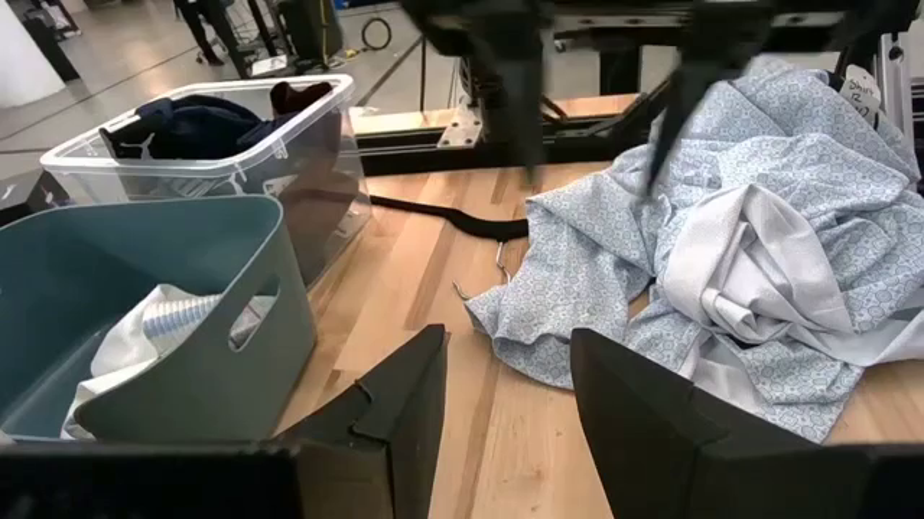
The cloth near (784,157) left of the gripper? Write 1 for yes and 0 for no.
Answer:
0
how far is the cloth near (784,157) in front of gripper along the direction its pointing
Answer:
13.2 in.
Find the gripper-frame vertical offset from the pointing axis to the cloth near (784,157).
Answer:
0.1 in up.
